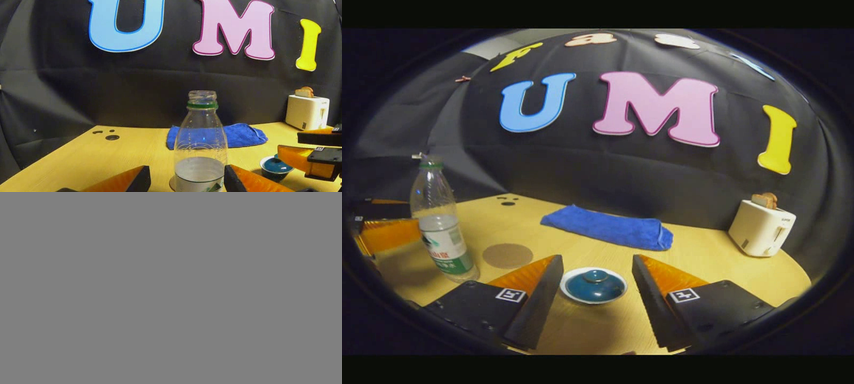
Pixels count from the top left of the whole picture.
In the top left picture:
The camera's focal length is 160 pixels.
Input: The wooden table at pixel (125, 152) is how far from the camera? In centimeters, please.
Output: Roughly 44.0 centimeters
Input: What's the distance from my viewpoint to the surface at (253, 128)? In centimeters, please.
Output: Roughly 54.5 centimeters
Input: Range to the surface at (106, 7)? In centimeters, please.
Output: Roughly 48.3 centimeters
